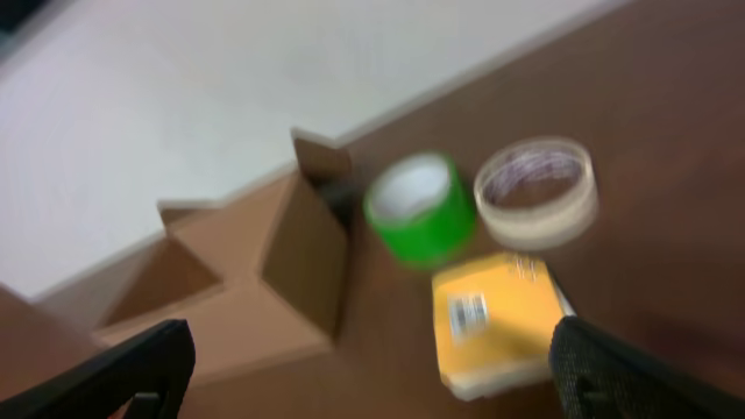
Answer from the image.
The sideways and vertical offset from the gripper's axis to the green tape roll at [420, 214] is 4 cm right and 6 cm down.
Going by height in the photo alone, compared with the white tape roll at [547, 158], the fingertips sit lower.
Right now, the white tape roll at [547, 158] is 28 cm from the gripper tips.
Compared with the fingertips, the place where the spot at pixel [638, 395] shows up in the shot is lower.
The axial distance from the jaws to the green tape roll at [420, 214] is 20 cm.
